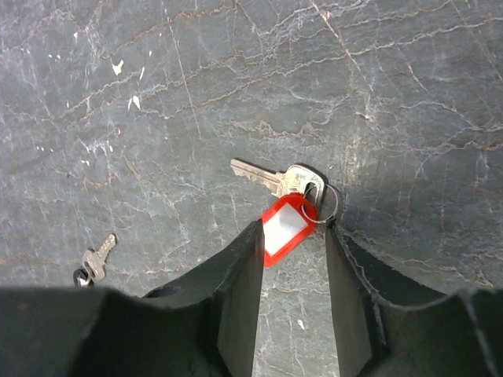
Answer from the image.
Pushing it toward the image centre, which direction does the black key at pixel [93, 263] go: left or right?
right
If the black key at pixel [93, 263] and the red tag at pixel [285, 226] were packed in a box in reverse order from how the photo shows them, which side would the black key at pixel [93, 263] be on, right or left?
right
